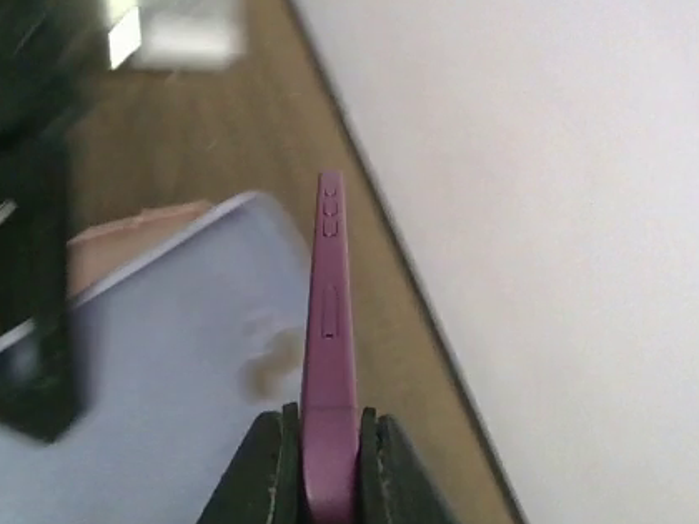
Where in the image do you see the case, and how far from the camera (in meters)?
(120, 436), 0.176 meters

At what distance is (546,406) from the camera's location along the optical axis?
579 millimetres

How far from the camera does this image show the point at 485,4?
533 mm

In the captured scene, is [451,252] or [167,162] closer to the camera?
[167,162]

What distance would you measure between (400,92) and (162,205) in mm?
268

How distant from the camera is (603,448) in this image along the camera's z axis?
1.816 feet

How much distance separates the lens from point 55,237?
0.147m

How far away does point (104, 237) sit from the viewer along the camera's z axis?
0.404 m

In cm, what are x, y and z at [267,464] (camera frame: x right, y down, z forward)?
(-0.9, 2.3, 7.5)

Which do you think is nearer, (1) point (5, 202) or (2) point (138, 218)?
(1) point (5, 202)

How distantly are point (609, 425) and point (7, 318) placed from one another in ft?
1.634

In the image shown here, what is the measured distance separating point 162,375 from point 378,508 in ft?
0.452

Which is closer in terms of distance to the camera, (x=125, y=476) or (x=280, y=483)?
(x=280, y=483)

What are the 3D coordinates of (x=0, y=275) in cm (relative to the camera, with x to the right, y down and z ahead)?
(-8.8, 0.3, 16.2)

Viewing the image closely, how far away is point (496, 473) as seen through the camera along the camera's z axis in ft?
2.013

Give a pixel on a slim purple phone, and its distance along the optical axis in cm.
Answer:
[330, 320], 11.3 cm

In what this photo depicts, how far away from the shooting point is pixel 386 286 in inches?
22.74

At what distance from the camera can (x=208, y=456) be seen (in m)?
0.192

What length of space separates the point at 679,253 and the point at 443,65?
0.813 feet
